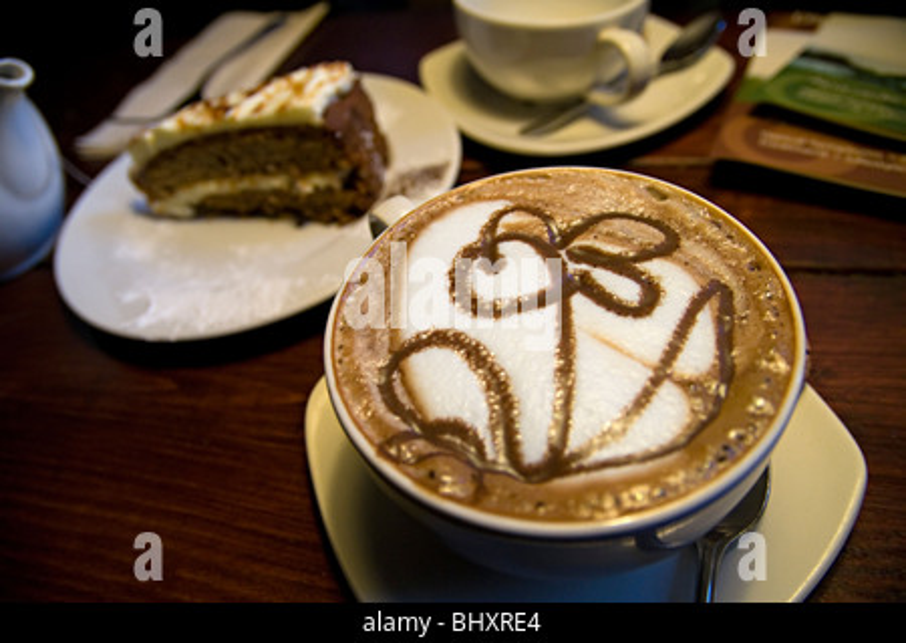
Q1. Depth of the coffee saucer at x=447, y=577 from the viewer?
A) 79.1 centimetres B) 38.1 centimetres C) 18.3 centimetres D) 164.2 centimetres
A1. C)

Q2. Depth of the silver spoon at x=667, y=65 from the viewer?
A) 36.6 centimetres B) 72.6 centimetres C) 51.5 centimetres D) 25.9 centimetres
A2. A)

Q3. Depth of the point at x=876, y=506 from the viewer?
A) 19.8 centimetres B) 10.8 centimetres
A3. A)

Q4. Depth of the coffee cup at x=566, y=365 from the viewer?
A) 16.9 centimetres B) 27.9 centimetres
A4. A)

